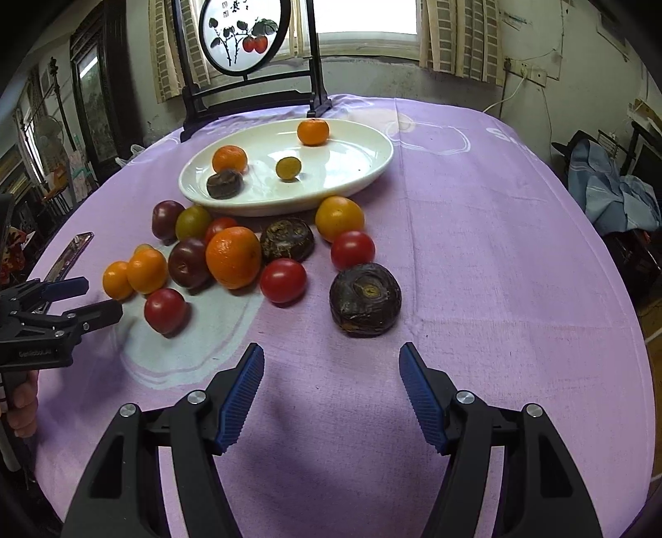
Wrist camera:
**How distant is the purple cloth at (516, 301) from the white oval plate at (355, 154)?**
Somewhere around 25.5 centimeters.

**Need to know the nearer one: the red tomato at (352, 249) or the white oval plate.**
Closer: the red tomato

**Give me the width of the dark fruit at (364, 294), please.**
Looks like 4.2 centimeters.

